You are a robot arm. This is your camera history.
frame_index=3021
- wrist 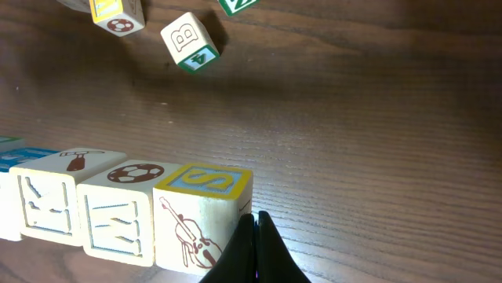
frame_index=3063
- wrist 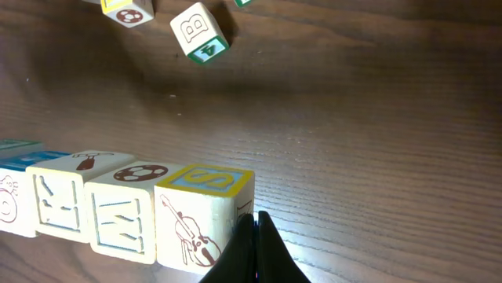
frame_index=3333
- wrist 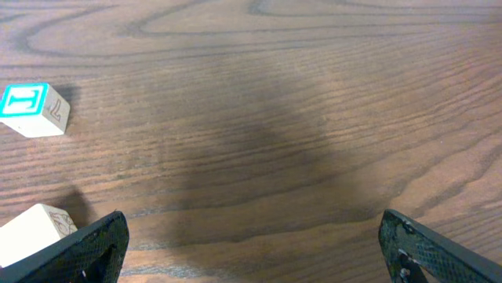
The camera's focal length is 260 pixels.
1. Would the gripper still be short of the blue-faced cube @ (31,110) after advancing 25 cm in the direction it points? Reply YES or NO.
NO
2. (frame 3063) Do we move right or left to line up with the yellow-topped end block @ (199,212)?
left
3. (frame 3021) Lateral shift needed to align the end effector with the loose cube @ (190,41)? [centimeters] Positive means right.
-4.3
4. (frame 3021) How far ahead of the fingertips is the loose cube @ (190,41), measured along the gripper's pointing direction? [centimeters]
12.9
